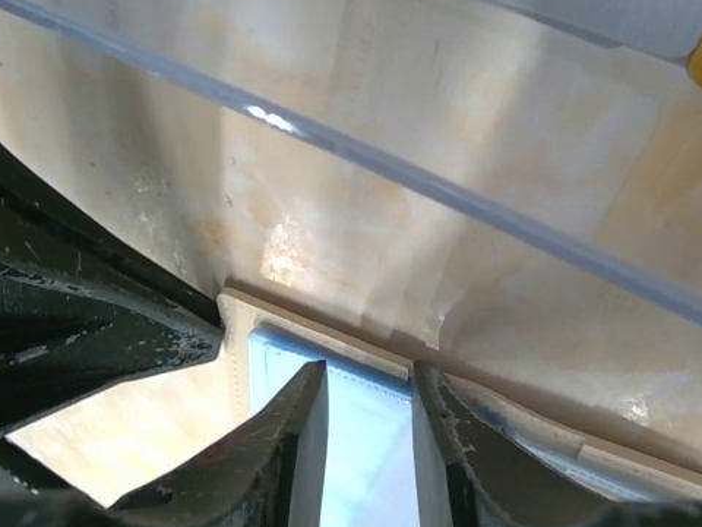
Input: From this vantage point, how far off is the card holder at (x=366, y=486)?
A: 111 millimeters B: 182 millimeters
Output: B
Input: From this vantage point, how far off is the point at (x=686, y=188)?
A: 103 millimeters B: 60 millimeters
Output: A
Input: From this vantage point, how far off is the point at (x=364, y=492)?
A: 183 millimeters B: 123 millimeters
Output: A
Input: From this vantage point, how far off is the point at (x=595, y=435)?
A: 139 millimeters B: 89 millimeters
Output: A
